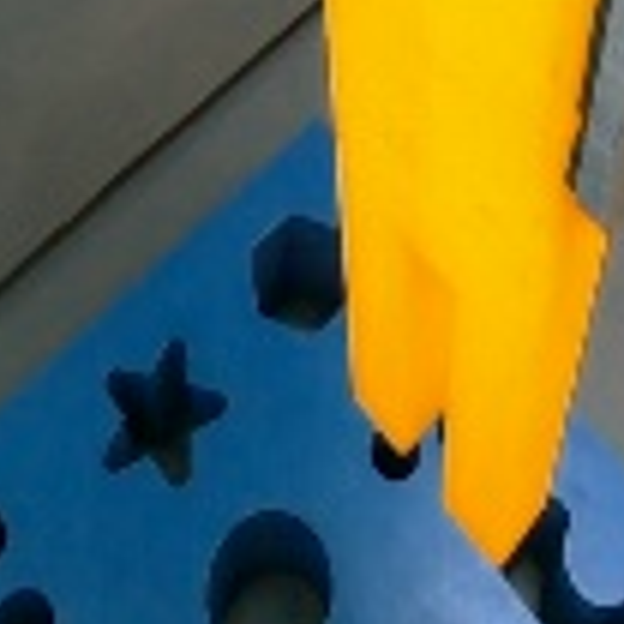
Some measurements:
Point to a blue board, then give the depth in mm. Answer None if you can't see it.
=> [87, 615], 330 millimeters
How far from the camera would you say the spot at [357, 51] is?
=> 161 millimeters
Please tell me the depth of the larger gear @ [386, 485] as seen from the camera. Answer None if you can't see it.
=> None
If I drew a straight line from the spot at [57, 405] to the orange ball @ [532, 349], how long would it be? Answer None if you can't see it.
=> None
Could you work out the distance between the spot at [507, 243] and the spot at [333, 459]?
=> 204 millimeters
